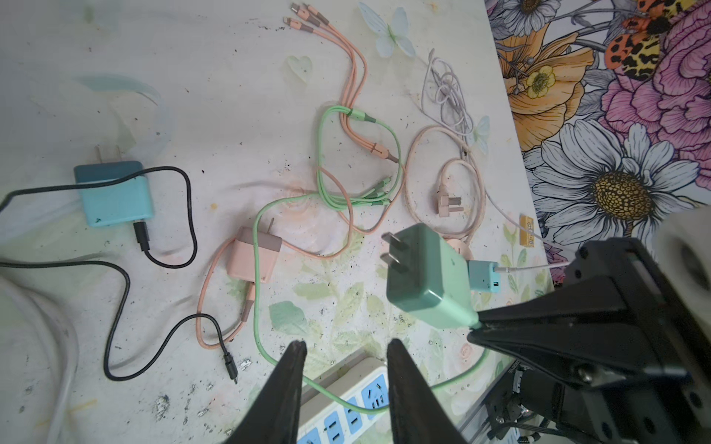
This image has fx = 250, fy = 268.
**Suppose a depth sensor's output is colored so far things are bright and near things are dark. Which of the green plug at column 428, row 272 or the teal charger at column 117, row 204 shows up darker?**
The green plug

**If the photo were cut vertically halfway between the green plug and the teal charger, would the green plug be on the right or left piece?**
Right

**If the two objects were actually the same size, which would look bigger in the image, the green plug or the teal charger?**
The green plug

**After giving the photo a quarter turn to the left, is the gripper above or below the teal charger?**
Above

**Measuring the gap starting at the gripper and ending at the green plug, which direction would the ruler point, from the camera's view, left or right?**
Right

